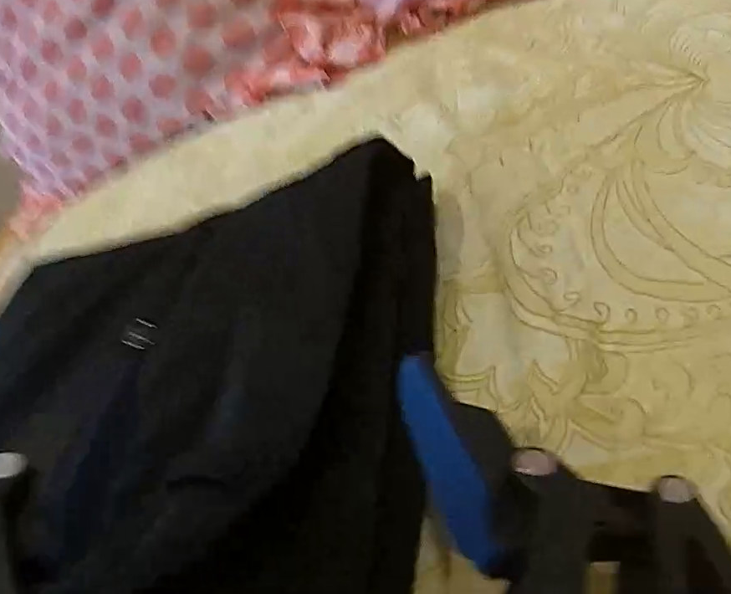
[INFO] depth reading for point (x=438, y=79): 28.7 centimetres
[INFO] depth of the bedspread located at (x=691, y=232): 14.4 centimetres
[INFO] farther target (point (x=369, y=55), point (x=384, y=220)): point (x=369, y=55)
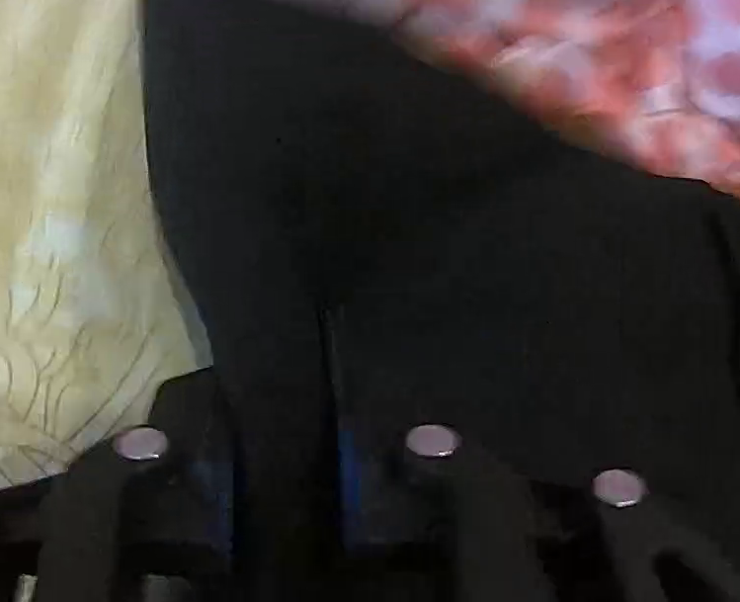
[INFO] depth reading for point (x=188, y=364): 12.8 centimetres
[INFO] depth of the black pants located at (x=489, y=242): 13.6 centimetres
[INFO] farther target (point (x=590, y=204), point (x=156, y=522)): point (x=590, y=204)
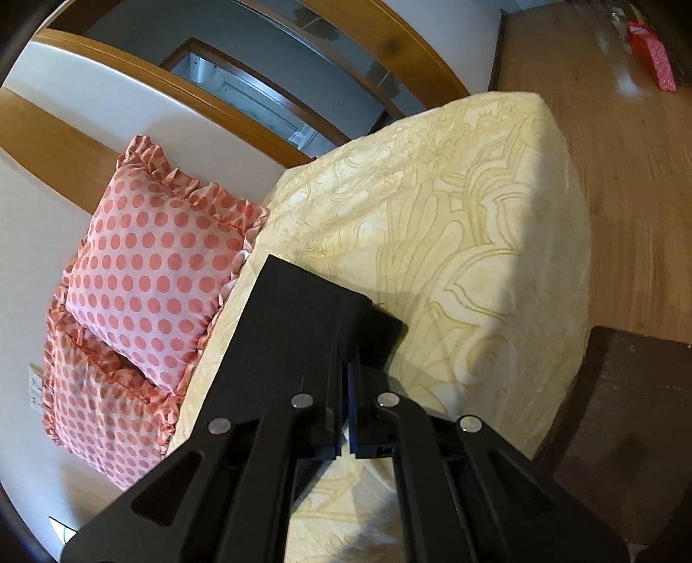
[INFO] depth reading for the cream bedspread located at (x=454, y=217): 11.7 centimetres
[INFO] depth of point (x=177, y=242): 38.4 centimetres
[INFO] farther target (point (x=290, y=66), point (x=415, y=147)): point (x=290, y=66)
